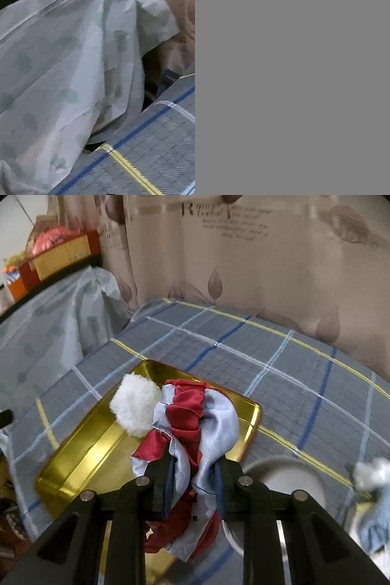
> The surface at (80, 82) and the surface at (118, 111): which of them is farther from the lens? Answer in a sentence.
The surface at (118, 111) is the farther one.
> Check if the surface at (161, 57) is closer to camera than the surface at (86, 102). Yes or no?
no
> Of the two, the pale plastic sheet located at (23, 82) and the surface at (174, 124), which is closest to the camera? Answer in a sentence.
The surface at (174, 124) is in front.
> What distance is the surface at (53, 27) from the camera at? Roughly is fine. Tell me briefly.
Estimated at 57 centimeters.
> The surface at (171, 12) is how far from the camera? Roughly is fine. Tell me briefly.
63 centimeters.
